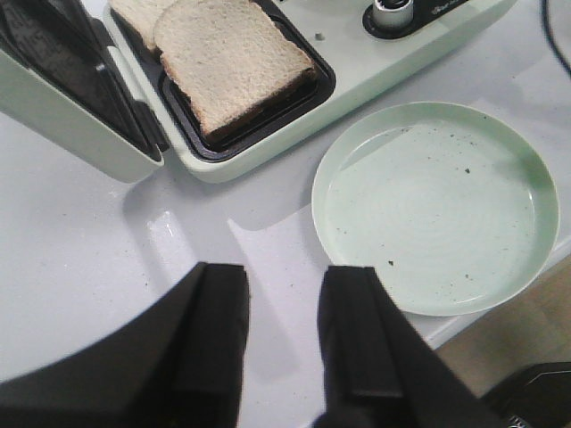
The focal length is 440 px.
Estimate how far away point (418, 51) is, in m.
0.37
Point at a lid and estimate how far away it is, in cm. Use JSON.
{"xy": [58, 67], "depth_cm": 26.3}
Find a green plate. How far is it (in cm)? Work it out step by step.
Pixel: (433, 195)
Opposite edges: (338, 138), (537, 274)
Size in pixels = √((537 − 338)² + (274 − 138)²) = 241 px
Actual size ≈ 18.4 cm
Depth = focal length × actual size ÷ size in pixels = 440 × 18.4 ÷ 241 = 33.6 cm
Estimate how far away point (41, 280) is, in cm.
39.7
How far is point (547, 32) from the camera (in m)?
0.42
